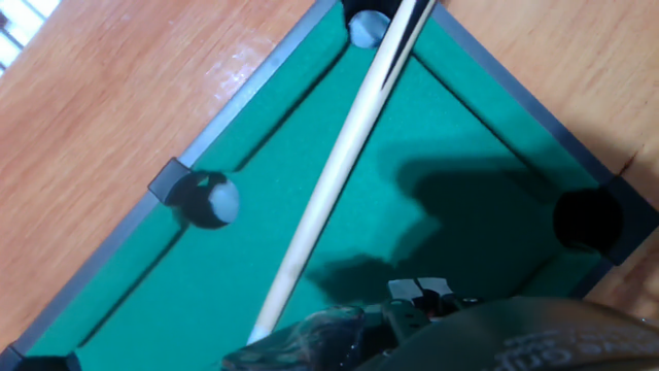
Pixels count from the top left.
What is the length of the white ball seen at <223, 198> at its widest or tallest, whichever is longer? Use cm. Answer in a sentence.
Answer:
Judging from the image, the white ball seen at <223, 198> is about 2.5 cm long.
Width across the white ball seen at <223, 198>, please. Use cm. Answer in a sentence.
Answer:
The white ball seen at <223, 198> has a width of 1.7 cm.
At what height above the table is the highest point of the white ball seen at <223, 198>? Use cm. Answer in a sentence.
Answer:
Measured up from the table, the highest point of the white ball seen at <223, 198> is at 5.1 cm.
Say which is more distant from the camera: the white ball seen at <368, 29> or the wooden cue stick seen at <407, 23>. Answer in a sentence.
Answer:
Of the white ball seen at <368, 29> and the wooden cue stick seen at <407, 23>, the one farther from the camera is the white ball.
